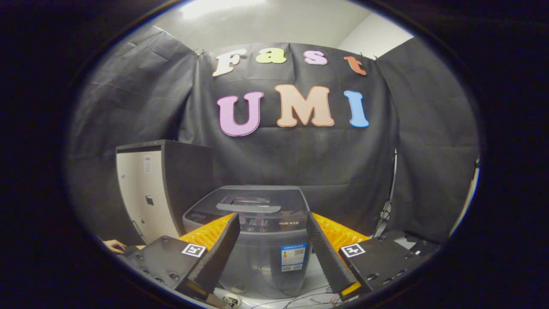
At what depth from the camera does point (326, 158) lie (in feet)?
2.433

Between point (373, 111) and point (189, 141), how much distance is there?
1218mm

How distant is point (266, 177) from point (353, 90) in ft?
2.755

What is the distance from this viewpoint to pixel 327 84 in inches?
27.73

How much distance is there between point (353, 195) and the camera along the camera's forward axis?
757 millimetres

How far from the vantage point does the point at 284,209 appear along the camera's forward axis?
393mm

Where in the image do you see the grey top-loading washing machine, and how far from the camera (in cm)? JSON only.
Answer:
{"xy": [253, 231], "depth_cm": 29.1}

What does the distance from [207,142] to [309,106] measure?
0.654m

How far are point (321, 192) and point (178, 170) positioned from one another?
70.4 cm

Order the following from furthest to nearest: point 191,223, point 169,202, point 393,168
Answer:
1. point 393,168
2. point 191,223
3. point 169,202

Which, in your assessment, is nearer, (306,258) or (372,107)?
(306,258)

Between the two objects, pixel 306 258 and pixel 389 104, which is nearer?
pixel 306 258

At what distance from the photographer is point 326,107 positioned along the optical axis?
708mm

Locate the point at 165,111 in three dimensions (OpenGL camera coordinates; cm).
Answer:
(-68.3, 33.6, -59.7)

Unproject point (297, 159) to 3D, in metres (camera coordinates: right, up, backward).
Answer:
(0.105, 0.002, -0.750)

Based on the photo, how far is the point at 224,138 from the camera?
791mm

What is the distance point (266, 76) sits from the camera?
72.3 centimetres

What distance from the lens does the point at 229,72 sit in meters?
0.744
